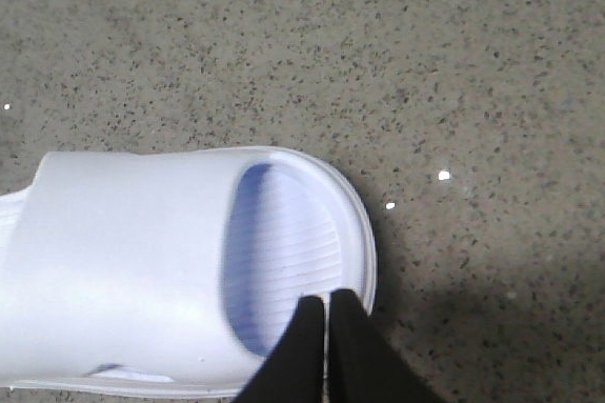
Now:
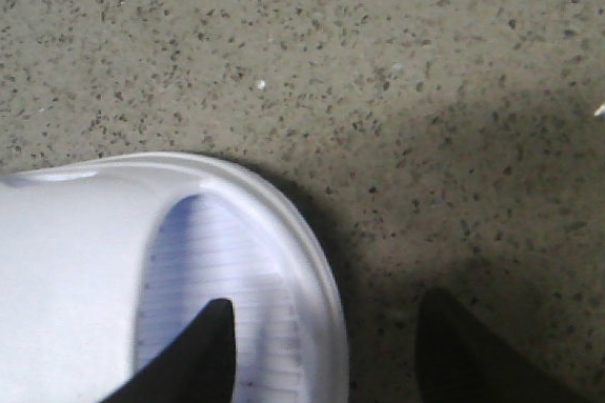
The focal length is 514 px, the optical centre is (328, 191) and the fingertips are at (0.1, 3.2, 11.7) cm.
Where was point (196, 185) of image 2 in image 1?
[267, 155]
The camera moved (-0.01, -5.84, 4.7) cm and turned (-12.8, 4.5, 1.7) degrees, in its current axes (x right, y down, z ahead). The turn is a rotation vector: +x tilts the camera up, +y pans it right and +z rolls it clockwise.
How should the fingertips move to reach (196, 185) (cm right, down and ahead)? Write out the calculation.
Match in image 1: (267, 155)
Lens distortion: small
Without the rotation = (267, 155) rotated by (12.8, -4.5, -1.7) degrees = (219, 37)
Disparity in y = 37 − 185 = -148 px
Pixels from centre = 37 − 191 = -154 px
Depth = (focal length × move down − pixels from centre × move ahead) ÷ disparity = (514 × (-5.84) − (-154) × 4.7) ÷ (-148) = (-3001.76 − (-723.8)) ÷ (-148) = -2277.96 ÷ (-148) = 15.4 cm
Right of the camera = (x − centre x) × depth ÷ focal length = (196 − 328) × 15.4 ÷ 514 = -4.0 cm
Down from the camera = (y − centre y) × depth ÷ focal length = (185 − 191) × 15.4 ÷ 514 = -0.2 cm
Offset = (right, down, depth) − fingertips = (-4.0, -0.2, 15.4) − (0.1, 3.2, 11.7) = (-4.1, -3.4, 3.7) cm
Between the fingers? no
